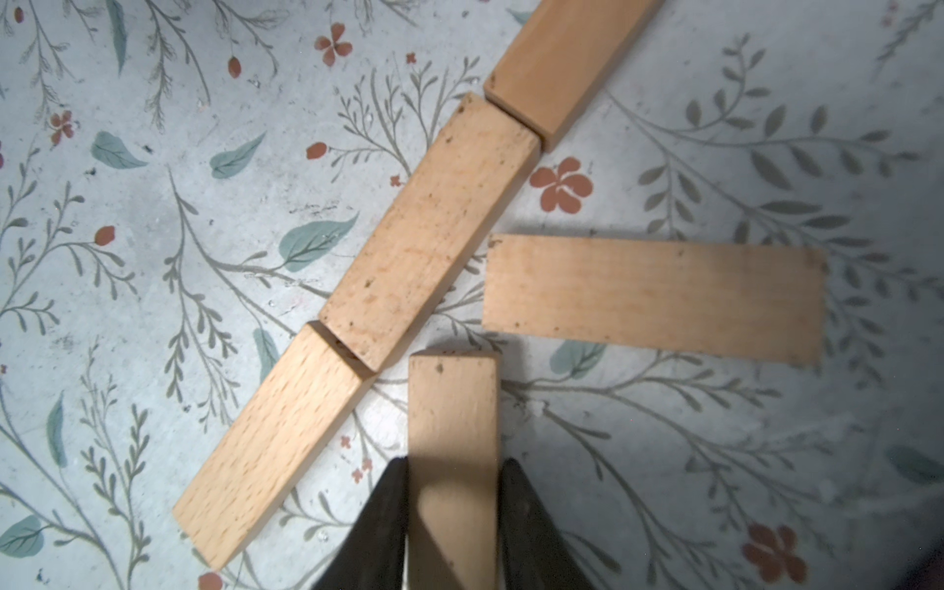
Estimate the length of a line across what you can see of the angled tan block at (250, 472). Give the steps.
True size ≈ 7.6 cm
Edge pixels: (196, 547), (343, 346)
Size in pixels = √((343 − 196)² + (547 − 346)²) = 249 px
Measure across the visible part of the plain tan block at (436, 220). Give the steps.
True size ≈ 7.4 cm
Edge pixels: (349, 347), (509, 116)
Size in pixels = √((509 − 349)² + (347 − 116)²) = 281 px
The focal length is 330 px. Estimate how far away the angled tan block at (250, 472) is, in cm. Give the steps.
Depth = focal length × true size / size in pixels = 330 × 7.6 / 249 = 10.1 cm
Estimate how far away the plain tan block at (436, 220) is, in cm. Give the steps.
Depth = focal length × true size / size in pixels = 330 × 7.4 / 281 = 8.7 cm
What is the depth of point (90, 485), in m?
0.131
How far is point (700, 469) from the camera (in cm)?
8.8
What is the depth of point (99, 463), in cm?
13.1
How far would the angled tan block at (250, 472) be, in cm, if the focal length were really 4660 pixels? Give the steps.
Depth = focal length × true size / size in pixels = 4660 × 7.6 / 249 = 142.2 cm
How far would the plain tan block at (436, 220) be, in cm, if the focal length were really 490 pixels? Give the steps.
Depth = focal length × true size / size in pixels = 490 × 7.4 / 281 = 12.9 cm
